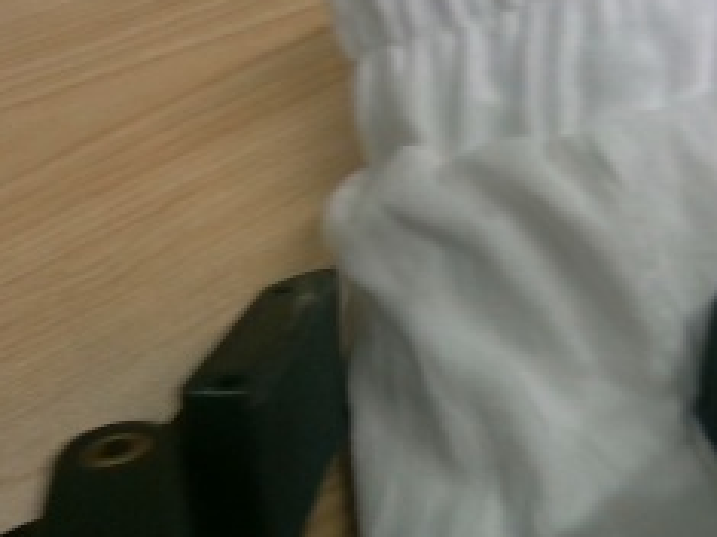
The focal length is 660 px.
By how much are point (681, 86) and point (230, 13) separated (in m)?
0.098

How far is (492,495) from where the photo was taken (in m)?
0.080

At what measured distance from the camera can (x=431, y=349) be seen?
0.089 metres

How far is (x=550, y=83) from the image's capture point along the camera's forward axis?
11.2cm

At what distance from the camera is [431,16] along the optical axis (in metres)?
0.118

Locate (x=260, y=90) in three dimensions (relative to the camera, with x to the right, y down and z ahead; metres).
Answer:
(-0.019, -0.037, 0.143)

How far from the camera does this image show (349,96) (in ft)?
0.463

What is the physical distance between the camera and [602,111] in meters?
0.110

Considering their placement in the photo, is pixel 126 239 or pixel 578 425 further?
pixel 126 239

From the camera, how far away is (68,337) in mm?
117

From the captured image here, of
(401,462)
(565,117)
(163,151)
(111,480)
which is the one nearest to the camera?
(111,480)

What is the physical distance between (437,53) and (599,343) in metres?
0.059

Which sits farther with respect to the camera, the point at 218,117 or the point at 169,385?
the point at 218,117

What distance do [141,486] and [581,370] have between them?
0.056 m

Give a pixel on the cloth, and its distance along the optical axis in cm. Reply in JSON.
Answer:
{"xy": [535, 395], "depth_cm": 8.5}

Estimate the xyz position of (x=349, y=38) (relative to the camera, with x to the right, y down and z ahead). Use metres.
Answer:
(-0.001, -0.041, 0.121)

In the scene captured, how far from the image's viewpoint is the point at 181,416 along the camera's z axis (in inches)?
2.74

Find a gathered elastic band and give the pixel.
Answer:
(611, 41)
